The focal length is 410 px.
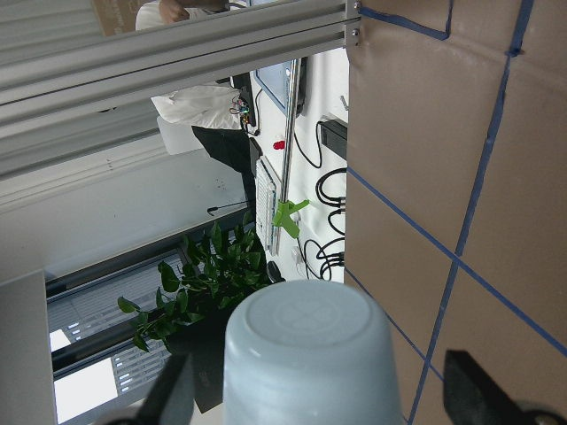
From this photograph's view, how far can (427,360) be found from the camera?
664 millimetres

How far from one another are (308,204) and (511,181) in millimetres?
693

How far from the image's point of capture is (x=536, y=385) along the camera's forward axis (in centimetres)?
45.8

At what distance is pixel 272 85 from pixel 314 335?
87.8 cm

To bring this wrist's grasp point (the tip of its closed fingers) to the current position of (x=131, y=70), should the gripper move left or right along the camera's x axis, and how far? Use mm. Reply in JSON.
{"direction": "left", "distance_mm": 162}

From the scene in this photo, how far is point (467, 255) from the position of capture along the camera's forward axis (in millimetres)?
487

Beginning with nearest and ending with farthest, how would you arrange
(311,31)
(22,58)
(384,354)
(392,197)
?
(384,354) < (22,58) < (311,31) < (392,197)

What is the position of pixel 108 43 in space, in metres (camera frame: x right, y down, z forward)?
(-0.167, -0.159, 0.387)

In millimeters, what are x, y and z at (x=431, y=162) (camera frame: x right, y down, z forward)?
(172, -59, 484)

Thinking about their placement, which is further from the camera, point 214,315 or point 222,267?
point 222,267

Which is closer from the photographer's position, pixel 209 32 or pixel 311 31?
pixel 209 32

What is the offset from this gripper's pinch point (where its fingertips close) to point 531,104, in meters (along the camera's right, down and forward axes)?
(0.196, -0.149, 0.186)

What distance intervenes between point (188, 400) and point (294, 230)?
3.095 feet

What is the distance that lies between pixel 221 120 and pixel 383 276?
1.102 m

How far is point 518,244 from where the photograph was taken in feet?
1.350

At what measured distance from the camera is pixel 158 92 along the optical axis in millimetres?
425

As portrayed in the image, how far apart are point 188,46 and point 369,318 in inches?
14.61

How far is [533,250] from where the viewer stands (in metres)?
0.397

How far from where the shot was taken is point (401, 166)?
0.539 m

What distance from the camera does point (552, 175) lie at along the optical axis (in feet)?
1.153

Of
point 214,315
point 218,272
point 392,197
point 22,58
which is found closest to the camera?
point 22,58

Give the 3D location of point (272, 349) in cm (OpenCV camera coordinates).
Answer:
(-0.4, 4.2, 12.7)

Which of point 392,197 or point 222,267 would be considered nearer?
point 392,197

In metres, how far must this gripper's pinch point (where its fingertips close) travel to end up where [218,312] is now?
0.831

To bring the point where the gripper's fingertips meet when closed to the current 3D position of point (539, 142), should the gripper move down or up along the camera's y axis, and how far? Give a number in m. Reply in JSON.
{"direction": "up", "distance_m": 0.117}

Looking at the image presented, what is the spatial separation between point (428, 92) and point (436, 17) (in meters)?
0.077

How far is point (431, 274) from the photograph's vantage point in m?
0.568
